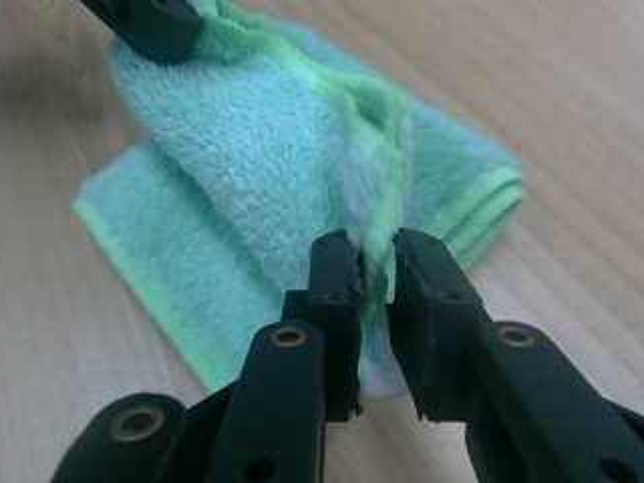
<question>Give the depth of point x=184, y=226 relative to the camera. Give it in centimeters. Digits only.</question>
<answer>14.2</answer>
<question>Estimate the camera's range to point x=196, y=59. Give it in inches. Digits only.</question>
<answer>5.2</answer>
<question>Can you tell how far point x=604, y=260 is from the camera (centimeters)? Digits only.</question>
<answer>13.4</answer>
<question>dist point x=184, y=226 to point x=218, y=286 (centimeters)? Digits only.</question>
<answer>2.7</answer>
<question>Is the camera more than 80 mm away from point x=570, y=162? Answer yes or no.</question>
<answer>yes</answer>
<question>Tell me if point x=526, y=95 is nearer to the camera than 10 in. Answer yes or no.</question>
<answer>yes</answer>
